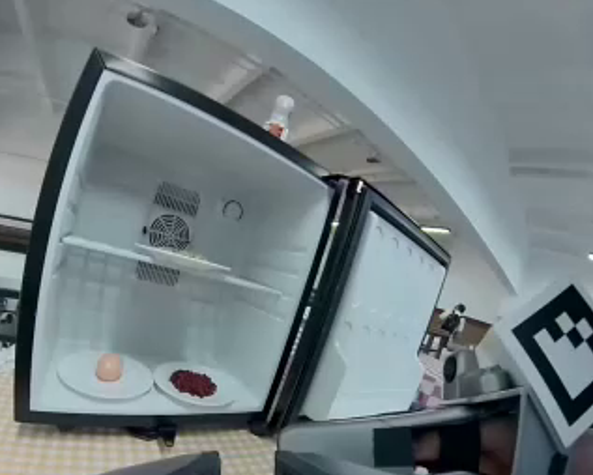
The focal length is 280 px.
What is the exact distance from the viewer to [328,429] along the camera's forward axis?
125 mm

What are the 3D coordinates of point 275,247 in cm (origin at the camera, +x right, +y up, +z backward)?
(-3.9, -1.9, -55.5)

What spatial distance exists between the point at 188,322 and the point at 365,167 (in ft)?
13.510

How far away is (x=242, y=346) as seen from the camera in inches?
20.98

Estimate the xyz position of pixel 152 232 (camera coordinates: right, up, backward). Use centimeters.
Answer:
(-27.0, 1.8, -49.8)

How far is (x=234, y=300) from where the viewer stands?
1.971ft

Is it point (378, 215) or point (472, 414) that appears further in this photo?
point (378, 215)

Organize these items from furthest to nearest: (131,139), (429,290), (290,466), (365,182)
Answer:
(429,290) → (365,182) → (131,139) → (290,466)

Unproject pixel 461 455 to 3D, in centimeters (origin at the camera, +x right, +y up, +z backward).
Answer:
(8.6, -9.8, -10.5)

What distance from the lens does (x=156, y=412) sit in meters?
0.322

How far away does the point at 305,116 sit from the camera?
3.868m

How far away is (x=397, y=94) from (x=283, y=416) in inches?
85.30

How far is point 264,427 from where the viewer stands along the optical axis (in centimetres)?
43.1

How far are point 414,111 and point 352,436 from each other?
2423mm

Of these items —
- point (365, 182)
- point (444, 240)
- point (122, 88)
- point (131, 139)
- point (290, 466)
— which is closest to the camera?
point (290, 466)

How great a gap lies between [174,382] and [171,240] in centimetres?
27.2

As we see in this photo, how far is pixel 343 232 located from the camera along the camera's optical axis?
18.76 inches

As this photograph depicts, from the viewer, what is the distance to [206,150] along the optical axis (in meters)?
0.435

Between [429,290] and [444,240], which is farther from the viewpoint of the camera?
[444,240]

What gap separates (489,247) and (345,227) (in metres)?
3.780

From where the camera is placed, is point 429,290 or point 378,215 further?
point 429,290

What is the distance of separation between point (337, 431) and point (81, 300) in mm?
510

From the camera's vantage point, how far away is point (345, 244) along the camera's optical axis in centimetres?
47.3
